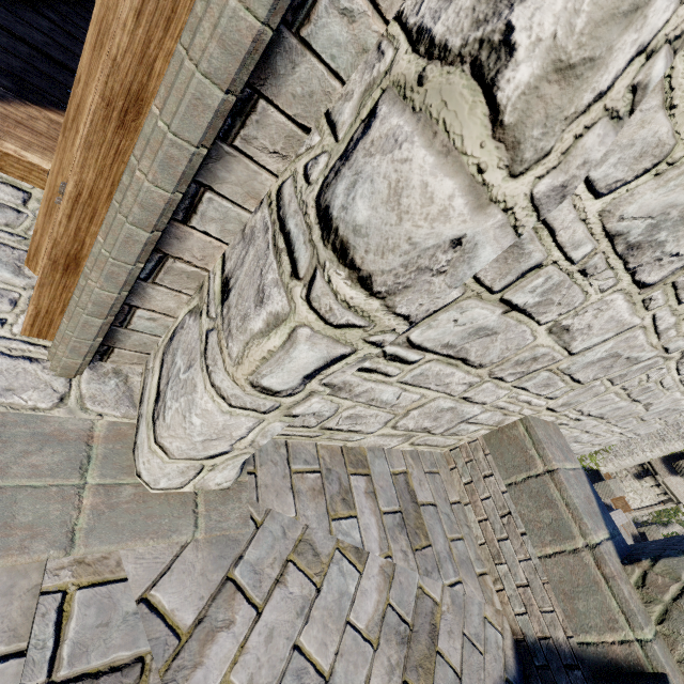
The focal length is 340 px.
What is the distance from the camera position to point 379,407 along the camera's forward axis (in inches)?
94.7

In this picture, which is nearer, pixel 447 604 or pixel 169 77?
pixel 169 77

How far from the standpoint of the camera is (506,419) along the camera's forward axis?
3.40 m

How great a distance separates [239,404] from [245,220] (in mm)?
746

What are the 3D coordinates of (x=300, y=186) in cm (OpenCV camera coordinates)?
(-14, -52, 114)

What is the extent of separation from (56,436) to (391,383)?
174 cm

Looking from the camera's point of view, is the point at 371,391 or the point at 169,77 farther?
the point at 371,391

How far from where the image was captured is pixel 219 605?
1.72 metres

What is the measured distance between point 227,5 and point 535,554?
13.5 ft

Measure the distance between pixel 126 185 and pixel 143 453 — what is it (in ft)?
4.05

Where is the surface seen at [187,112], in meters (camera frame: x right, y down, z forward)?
(-0.43, -0.64, 0.95)

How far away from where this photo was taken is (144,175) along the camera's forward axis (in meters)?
1.08

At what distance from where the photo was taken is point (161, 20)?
3.08 ft

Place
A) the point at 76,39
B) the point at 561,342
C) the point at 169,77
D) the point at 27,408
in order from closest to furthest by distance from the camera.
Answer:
the point at 169,77
the point at 27,408
the point at 561,342
the point at 76,39

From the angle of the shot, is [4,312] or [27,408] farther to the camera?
[4,312]

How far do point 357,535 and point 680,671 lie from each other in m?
2.57

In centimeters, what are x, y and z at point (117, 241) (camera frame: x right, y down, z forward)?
(-81, -36, 122)

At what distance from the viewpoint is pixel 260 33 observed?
2.79 feet

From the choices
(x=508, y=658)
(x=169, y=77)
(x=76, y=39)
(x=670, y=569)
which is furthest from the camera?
(x=76, y=39)

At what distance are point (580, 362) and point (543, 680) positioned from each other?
2.70m

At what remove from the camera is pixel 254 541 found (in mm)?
1985

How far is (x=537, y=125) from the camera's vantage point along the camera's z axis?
669 mm

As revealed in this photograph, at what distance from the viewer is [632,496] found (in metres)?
33.0
